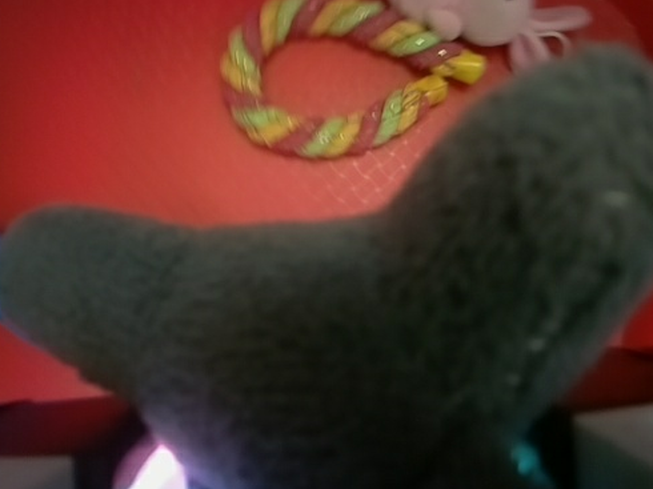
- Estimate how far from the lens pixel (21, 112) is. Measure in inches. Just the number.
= 8.3
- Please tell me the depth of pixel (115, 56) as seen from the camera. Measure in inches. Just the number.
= 8.1
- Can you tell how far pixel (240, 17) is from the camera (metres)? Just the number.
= 0.201
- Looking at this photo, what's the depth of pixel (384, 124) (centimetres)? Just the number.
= 20.0
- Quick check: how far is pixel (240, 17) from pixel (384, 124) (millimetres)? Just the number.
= 84
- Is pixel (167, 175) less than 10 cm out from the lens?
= No
